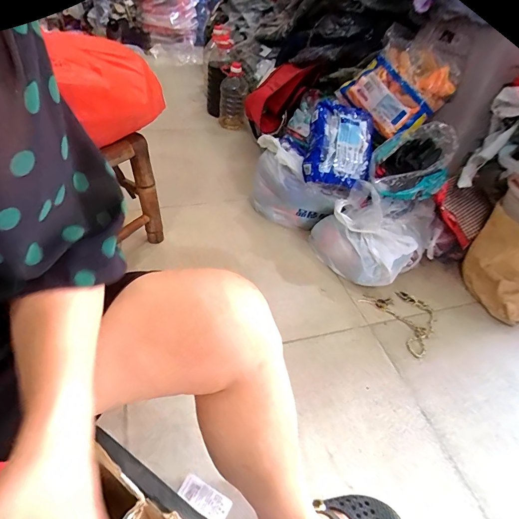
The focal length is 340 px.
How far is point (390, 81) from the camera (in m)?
0.915
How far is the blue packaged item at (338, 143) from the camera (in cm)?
96.6
